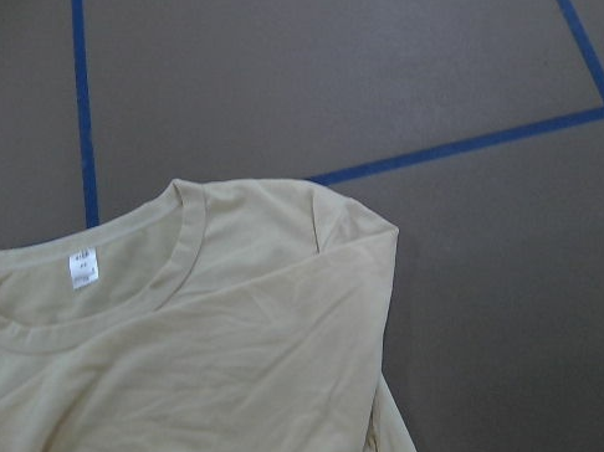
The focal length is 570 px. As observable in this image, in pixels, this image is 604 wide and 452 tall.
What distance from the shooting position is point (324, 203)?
0.408 metres

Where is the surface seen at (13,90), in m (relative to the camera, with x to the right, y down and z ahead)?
(-0.243, -0.115, 0.496)

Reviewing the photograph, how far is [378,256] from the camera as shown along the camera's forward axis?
39.4 centimetres

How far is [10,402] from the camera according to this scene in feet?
1.272

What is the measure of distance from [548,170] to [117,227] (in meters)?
0.313

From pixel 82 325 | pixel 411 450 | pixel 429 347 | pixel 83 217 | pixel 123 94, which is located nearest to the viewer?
pixel 411 450

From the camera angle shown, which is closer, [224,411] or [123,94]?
[224,411]

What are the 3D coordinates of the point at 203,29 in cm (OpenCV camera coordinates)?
(-8.3, -16.7, 49.2)

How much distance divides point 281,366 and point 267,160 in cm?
15.5

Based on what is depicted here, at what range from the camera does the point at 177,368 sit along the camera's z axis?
1.245ft

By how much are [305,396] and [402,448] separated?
0.067 meters

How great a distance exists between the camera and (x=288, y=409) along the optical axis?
36.4 cm

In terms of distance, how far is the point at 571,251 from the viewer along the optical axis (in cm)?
37.7

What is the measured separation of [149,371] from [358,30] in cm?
30.7

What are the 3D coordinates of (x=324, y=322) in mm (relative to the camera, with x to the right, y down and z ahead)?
(15, 64, 383)

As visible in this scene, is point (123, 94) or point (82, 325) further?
point (123, 94)

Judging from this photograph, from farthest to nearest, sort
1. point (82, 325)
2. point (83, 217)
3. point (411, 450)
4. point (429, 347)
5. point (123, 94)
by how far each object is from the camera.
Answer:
point (123, 94) > point (83, 217) > point (82, 325) > point (429, 347) > point (411, 450)

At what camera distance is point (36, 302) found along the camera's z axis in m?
0.414

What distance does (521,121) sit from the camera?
41.8 centimetres

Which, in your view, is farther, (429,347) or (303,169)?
(303,169)

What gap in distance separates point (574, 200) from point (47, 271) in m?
0.375

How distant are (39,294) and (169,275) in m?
0.095

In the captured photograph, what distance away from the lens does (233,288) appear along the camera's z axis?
0.395 metres
